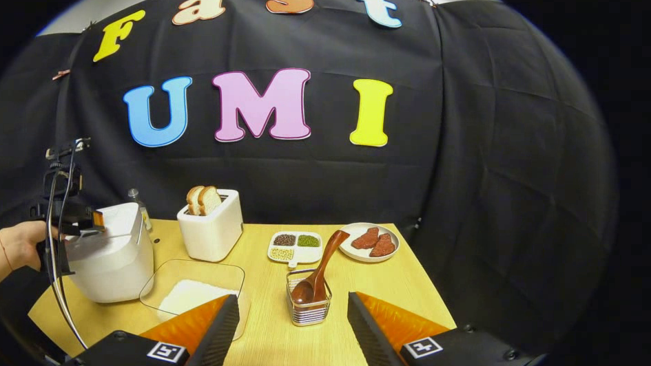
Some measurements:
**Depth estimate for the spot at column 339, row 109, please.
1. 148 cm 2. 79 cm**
2. 79 cm

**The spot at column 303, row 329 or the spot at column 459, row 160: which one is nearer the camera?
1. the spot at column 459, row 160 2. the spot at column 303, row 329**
2. the spot at column 303, row 329

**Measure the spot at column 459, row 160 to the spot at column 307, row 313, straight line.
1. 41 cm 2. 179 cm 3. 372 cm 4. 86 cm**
4. 86 cm

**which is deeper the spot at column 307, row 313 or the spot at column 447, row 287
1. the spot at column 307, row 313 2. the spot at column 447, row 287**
2. the spot at column 447, row 287

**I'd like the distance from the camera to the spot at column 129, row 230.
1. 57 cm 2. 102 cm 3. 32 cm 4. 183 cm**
3. 32 cm

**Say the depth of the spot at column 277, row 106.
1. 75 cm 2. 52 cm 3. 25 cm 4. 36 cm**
1. 75 cm

